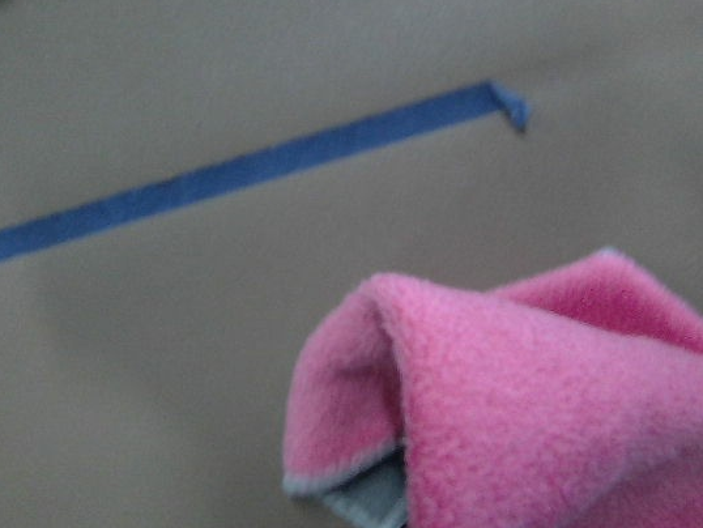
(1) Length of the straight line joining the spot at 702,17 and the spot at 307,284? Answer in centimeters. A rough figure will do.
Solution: That's roughly 14 cm.
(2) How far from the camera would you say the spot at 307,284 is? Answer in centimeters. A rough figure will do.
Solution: About 19 cm.
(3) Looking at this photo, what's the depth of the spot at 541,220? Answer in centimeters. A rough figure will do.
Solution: 18 cm from the camera.
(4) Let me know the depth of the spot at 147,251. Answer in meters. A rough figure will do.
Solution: Maybe 0.19 m.
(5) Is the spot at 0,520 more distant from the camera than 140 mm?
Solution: Yes
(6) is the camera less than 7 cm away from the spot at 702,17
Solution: No
